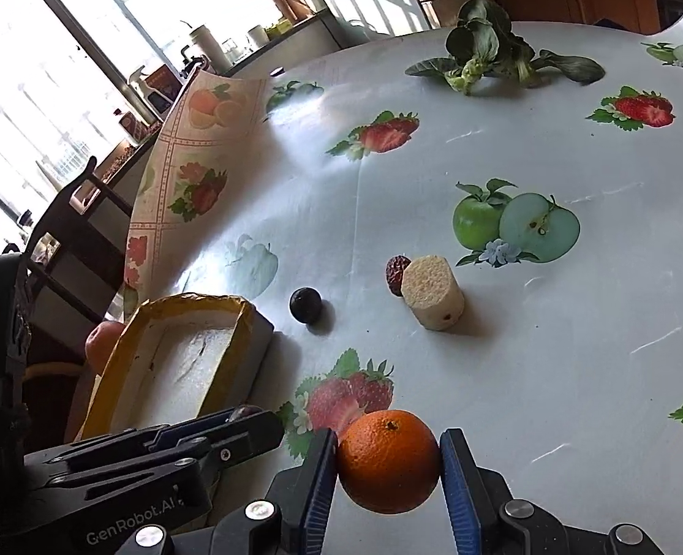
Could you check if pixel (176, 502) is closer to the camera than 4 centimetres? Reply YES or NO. NO
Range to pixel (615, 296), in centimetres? 18 centimetres
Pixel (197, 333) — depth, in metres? 0.36 metres
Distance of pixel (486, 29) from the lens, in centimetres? 33 centimetres
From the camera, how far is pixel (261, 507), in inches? 3 inches
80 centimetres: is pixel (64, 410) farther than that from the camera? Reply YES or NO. YES
